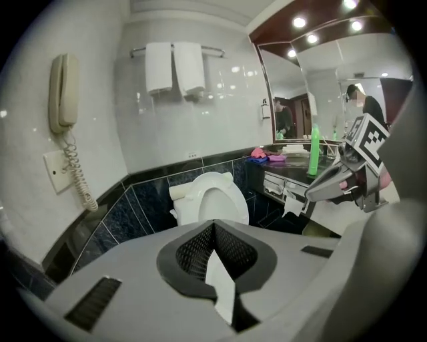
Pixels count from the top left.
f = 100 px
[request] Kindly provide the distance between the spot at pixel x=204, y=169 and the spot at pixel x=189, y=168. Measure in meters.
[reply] About 0.093 m.
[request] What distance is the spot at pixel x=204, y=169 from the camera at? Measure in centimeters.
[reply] About 65.7 cm.
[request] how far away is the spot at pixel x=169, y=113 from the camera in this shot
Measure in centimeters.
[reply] About 49.6 cm.
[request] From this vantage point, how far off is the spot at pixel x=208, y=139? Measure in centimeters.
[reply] About 62.1 cm.
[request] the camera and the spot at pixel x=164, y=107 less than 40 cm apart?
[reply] No.
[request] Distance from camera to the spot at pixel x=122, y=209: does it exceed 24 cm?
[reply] Yes.
